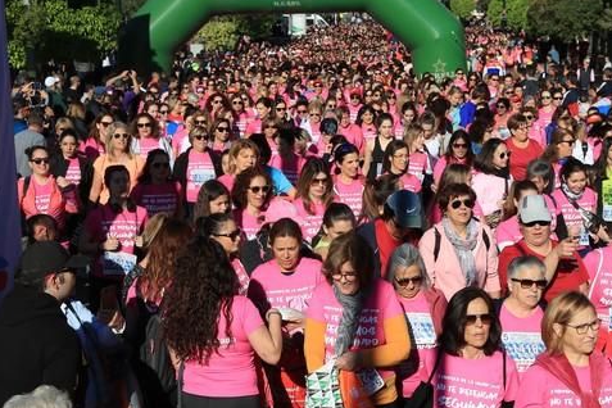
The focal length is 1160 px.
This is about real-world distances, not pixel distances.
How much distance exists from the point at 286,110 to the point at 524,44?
41.0 m

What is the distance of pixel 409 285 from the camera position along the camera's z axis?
561cm

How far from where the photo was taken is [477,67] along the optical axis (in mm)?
34794

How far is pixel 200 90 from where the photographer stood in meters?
22.5

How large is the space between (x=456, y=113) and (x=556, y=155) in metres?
6.36

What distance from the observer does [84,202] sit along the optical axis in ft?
32.1

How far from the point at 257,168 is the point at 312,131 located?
6.65m

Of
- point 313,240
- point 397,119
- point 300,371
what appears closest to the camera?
point 300,371

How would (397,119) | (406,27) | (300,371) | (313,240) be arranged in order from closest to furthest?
(300,371) → (313,240) → (397,119) → (406,27)

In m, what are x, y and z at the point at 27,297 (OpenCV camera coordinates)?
(-1.13, 0.38, 4.76)

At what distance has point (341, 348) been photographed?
209 inches

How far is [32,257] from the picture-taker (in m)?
4.85

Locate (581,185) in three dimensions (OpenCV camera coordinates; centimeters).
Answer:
(201, -14, 841)

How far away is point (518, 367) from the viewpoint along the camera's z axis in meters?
5.34

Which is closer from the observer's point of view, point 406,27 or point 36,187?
point 36,187

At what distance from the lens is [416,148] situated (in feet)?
36.7

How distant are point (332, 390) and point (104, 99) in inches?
573

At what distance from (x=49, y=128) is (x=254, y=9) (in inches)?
626

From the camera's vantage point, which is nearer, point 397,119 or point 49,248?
point 49,248

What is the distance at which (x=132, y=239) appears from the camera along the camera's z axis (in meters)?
8.05

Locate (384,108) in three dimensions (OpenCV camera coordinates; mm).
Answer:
(1102, -1345, 16372)

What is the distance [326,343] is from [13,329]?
4.72 feet

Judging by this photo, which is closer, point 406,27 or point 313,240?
point 313,240
